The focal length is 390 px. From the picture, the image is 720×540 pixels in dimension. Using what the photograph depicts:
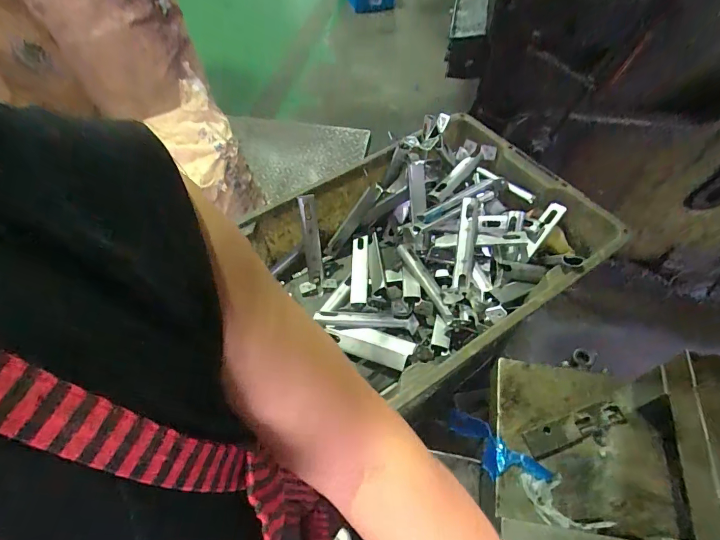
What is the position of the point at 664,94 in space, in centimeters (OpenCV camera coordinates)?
(78.0, -44.9, 100.5)

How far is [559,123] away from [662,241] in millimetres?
651

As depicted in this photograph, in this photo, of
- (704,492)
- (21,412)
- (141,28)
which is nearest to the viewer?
(21,412)

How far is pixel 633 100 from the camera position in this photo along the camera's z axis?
3.338 feet

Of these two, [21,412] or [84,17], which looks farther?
[84,17]

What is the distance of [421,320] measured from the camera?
2.228 ft

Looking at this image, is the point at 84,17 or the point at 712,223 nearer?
the point at 84,17

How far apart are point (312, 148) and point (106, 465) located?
4.748ft

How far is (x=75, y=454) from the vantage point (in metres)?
0.138

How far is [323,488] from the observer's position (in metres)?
0.279

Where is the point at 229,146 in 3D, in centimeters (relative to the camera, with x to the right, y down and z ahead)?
(-35.9, -34.0, 108.4)

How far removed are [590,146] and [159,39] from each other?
1244 mm

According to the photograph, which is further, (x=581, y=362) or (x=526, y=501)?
(x=581, y=362)

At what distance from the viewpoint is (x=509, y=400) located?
460 mm

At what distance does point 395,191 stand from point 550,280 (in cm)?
31.8

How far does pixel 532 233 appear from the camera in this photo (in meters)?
0.689

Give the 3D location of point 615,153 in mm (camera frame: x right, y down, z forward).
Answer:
(763, -349, 1171)

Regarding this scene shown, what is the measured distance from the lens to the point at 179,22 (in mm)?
1008

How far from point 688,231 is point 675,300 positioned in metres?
0.290

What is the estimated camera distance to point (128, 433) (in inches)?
5.90

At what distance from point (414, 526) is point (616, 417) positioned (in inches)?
11.74

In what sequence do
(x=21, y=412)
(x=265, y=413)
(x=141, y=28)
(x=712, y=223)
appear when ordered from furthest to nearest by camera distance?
(x=712, y=223) > (x=141, y=28) > (x=265, y=413) > (x=21, y=412)

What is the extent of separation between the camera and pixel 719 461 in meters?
0.334
